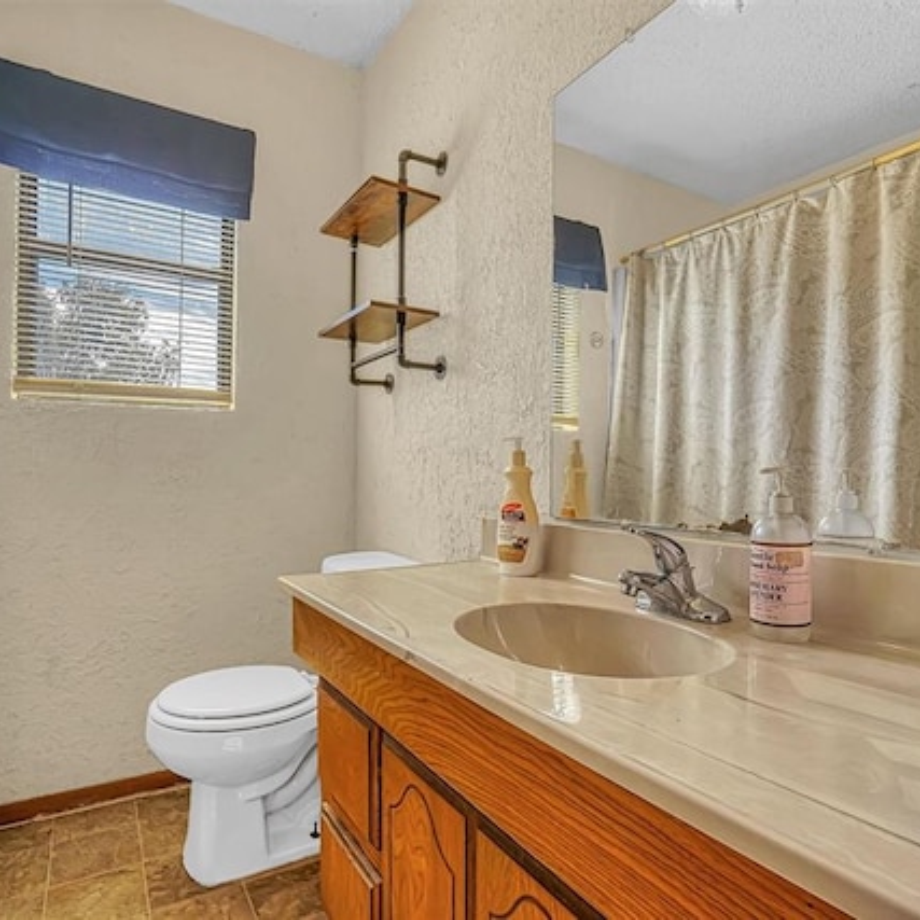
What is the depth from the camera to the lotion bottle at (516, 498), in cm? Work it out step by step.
Opposite edges: (519, 438), (519, 575)
True span across the view ≈ 27.5 cm
Apparent span = 575 - 438 = 137 px
Focal length ≈ 610 px
Distance from the camera = focal length × true span / apparent span = 610 × 27.5 / 137 = 122.4 cm
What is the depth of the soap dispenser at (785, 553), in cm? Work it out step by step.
Opposite edges: (780, 468), (780, 640)
True span across the view ≈ 22.0 cm
Apparent span = 640 - 468 = 172 px
Distance from the camera = focal length × true span / apparent span = 610 × 22.0 / 172 = 78.0 cm
